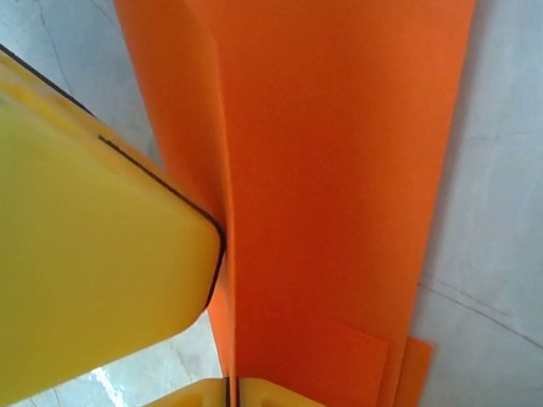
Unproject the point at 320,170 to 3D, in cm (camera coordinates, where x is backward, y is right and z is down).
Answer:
(-9.0, 0.9, -0.6)

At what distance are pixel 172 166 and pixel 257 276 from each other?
0.118ft

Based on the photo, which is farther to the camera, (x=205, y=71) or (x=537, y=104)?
(x=205, y=71)

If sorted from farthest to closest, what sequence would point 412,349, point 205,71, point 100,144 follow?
1. point 205,71
2. point 412,349
3. point 100,144

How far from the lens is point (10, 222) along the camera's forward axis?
0.042m

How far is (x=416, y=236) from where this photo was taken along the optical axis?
83 millimetres

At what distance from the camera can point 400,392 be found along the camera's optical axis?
8.1cm

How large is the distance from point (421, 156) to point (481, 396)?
0.039 m

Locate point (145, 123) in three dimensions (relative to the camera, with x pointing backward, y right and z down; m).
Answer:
(-0.119, -0.031, -0.020)

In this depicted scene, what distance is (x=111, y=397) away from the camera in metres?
0.115

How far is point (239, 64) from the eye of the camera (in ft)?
0.323

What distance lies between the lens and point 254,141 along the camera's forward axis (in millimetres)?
95

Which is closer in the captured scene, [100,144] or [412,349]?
[100,144]

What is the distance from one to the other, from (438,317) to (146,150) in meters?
0.075

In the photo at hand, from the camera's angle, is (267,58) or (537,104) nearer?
(537,104)

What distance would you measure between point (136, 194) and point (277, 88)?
0.050 metres

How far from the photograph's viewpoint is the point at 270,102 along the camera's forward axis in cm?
9.5

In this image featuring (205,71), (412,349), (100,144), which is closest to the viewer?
(100,144)

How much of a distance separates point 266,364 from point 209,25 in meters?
0.070

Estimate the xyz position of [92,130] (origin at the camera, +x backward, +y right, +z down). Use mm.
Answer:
(-66, -25, -10)

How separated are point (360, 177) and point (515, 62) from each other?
2.9 cm

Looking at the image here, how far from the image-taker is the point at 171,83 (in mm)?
113

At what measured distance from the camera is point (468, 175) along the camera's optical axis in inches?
3.15
